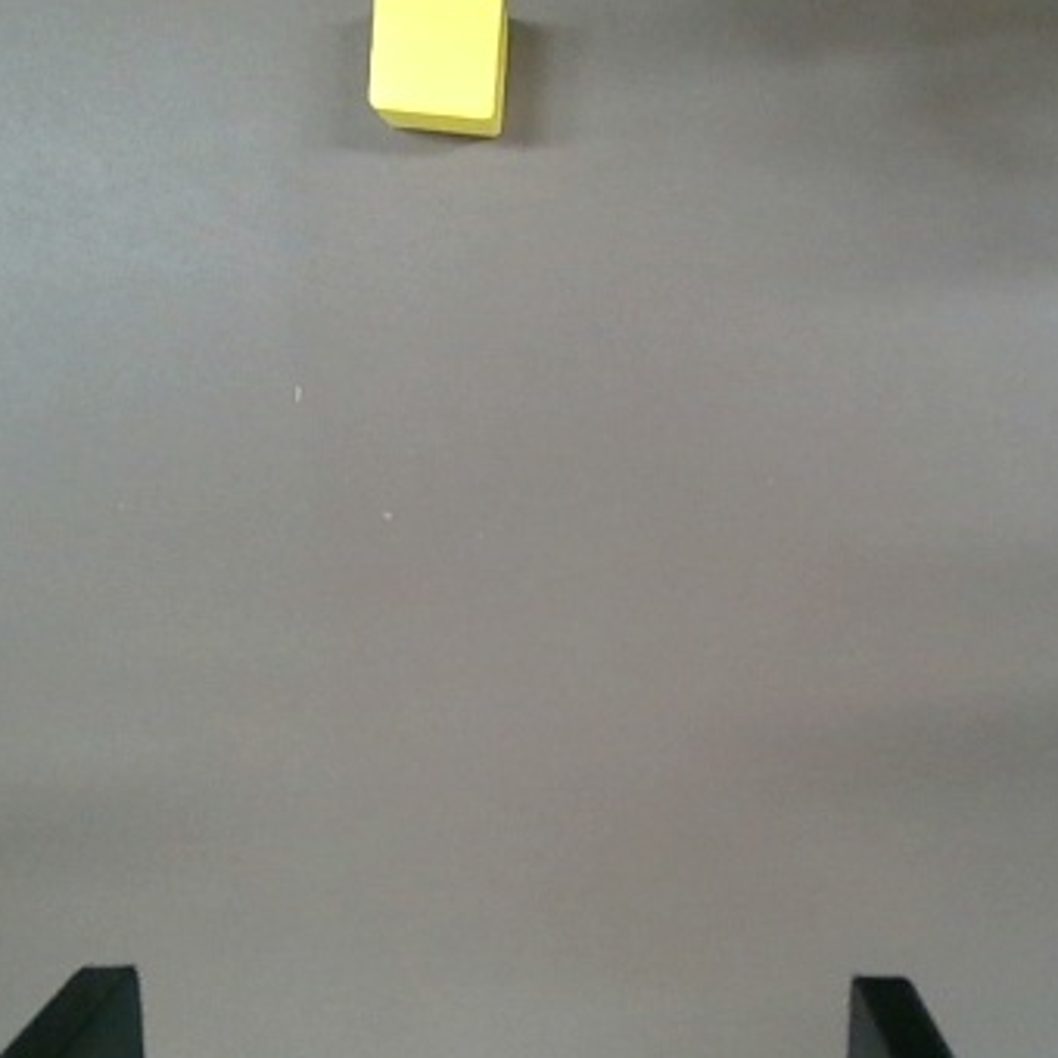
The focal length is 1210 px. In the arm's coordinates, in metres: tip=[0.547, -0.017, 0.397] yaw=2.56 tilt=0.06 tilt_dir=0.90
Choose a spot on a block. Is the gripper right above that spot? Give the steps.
Block: pixel (440, 54)
Where the gripper would land: (559, 546)
Error right in the picture: about -0.044 m
Error up in the picture: about 0.205 m
Picture right, in the arm's axes = (cos(yaw), sin(yaw)) = (cos(2.56), sin(2.56)) = (-0.836, 0.549)
Picture up, in the arm's axes = (-sin(yaw), cos(yaw)) = (-0.549, -0.836)
Move = error right * picture right + error up * picture up = -0.044 * (-0.836, 0.549) + 0.205 * (-0.549, -0.836) = (-0.076, -0.196) m
Target = tip + move = (0.547, -0.017) + (-0.076, -0.196) = (0.471, -0.213) m
Distance to move = sqrt((-0.076)^2 + (-0.196)^2) = 0.210 m
Lined up (within 0.02 m)? 0.210 >= 0.02, so no
